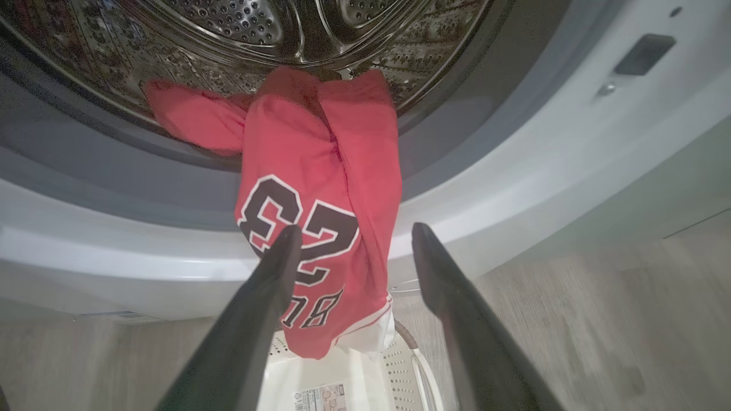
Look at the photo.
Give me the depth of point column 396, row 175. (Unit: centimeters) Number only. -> 21.2
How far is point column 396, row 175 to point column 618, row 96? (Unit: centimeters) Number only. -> 15.1
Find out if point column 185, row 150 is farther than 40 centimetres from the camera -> No.
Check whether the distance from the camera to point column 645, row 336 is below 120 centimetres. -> Yes.
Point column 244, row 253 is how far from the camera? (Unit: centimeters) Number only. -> 29.2
